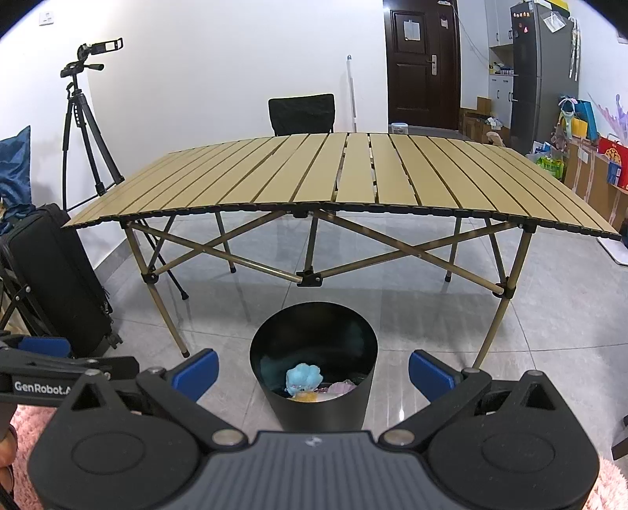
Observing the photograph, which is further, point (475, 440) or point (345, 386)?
point (345, 386)

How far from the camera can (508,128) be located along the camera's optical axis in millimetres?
2595

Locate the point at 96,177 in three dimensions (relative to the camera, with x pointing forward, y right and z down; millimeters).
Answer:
(814, -822, -398)

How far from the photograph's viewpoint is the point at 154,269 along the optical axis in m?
0.64

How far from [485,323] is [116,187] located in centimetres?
117.1

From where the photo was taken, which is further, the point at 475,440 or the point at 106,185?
the point at 106,185

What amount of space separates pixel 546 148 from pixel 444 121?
2.03 m

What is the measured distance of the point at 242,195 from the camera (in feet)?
1.41

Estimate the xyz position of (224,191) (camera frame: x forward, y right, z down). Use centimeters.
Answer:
(45.8, -15.3, -15.6)

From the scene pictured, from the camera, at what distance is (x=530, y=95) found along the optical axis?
1.69 metres

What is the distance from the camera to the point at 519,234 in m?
1.21

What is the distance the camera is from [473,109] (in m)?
3.18

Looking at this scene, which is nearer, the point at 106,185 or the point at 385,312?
the point at 385,312

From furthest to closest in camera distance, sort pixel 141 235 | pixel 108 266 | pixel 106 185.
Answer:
1. pixel 141 235
2. pixel 108 266
3. pixel 106 185

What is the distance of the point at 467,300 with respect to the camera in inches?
35.19

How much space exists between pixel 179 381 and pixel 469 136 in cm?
418.9

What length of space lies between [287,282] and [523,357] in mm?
830

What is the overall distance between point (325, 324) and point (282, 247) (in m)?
0.71

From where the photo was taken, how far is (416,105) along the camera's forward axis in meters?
3.35

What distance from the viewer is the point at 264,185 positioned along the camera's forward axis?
1.500 ft

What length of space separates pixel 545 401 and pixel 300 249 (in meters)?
1.16

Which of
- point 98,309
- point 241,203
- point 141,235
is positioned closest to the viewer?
point 241,203

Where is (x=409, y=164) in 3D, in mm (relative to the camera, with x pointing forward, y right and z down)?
(504, 179, -227)
